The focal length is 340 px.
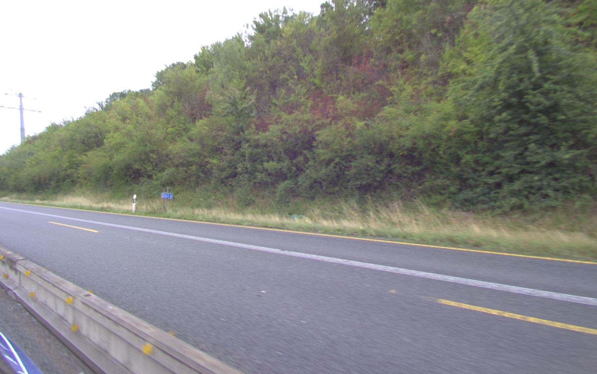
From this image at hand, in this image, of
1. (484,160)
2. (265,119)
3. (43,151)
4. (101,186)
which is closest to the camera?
(484,160)

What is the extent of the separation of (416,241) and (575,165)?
5.02 metres

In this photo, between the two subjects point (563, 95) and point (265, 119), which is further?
point (265, 119)

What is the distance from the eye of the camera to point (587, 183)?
9466mm

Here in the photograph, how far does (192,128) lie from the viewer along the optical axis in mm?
24213

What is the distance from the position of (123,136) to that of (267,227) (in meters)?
22.6

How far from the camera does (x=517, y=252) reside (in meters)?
7.41

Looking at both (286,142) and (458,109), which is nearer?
(458,109)

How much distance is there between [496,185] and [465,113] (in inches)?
94.9

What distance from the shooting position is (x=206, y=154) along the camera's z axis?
810 inches

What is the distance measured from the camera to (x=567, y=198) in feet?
31.4

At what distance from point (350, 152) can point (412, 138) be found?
263 cm

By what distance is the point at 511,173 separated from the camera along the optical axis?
408 inches

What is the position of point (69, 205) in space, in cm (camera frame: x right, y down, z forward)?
(-1869, 147, 2696)

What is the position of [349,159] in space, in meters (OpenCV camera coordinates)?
(2.11, -1.11, 14.12)

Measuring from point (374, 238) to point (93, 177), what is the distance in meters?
29.7

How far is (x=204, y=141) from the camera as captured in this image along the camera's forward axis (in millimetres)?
20463

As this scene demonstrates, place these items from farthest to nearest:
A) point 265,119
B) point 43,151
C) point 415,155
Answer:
point 43,151 > point 265,119 > point 415,155

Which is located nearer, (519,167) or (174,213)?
(519,167)

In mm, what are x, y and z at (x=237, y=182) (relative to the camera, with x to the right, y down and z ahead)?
(-3283, -246, 18162)

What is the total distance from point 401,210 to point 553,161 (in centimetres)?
443

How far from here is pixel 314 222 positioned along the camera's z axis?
1248 cm

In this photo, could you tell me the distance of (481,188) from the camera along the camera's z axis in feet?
35.3
